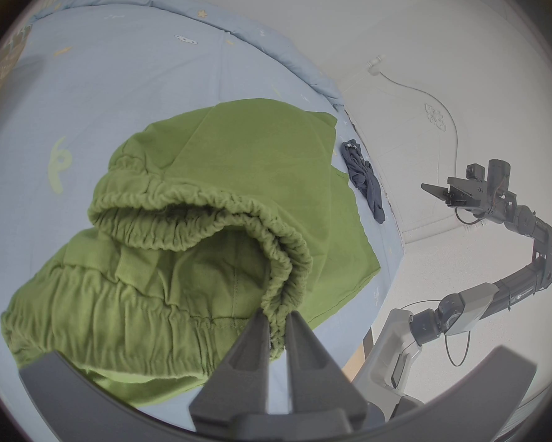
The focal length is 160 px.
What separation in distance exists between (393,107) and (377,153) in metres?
0.370

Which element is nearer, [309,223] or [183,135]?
[183,135]

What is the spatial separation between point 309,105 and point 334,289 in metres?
0.553

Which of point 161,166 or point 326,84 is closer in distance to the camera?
point 161,166

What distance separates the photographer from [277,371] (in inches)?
4.65

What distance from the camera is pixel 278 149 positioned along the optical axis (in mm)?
143

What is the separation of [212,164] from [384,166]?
117.8 centimetres

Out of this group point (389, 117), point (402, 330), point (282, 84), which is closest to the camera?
point (402, 330)

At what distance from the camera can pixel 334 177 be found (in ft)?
1.087

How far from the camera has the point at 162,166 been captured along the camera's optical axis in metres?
0.090

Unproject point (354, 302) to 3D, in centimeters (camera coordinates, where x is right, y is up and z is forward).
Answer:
(13.8, -14.1, 24.6)

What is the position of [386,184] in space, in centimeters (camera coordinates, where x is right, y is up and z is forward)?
(73.1, 24.7, 93.4)

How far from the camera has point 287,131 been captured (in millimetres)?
152

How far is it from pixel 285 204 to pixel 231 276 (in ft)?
0.234

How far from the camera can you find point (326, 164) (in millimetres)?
162

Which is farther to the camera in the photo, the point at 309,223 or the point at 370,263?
the point at 370,263

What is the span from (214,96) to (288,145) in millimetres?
146

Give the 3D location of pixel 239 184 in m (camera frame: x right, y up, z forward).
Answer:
(-0.028, 0.029, 0.122)

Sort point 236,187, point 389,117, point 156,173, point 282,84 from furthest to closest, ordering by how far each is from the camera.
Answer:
point 389,117 → point 282,84 → point 236,187 → point 156,173

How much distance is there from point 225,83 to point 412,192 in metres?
1.110

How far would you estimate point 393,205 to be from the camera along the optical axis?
908 mm

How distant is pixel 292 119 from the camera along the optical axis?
160 mm

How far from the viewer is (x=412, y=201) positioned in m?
0.819
